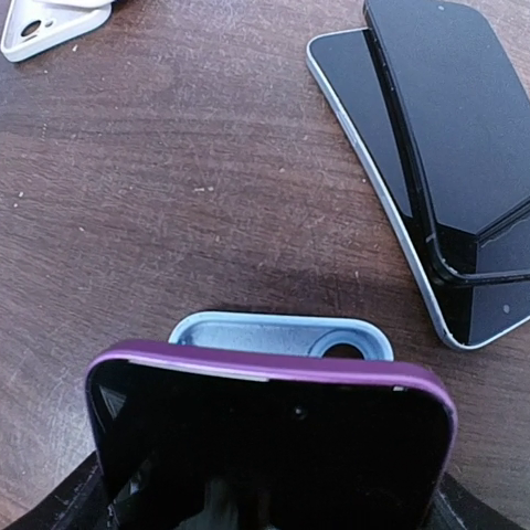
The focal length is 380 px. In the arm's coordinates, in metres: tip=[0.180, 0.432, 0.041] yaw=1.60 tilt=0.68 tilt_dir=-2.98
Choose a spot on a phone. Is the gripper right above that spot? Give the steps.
Phone: at (304, 442)
Going straight down, the gripper lands at: (257, 463)
Gap right in the picture ≈ 0.012 m
Gap up in the picture ≈ 0.014 m
Picture right, in the arm's axes = (cos(yaw), sin(yaw)) = (cos(1.60), sin(1.60)) = (-0.029, 1.000)
Picture up, in the arm's axes = (-sin(yaw), cos(yaw)) = (-1.000, -0.029)
Move = gap right × picture right + gap up × picture up = 0.012 × (-0.029, 1.000) + 0.014 × (-1.000, -0.029) = (-0.014, 0.012) m
New position = tip + move = (0.180, 0.432) + (-0.014, 0.012) = (0.166, 0.444) m
Length of the move = √((-0.014)² + 0.012²) = 0.018 m
Lined up (within 0.02 m)? 0.018 < 0.02, so yes
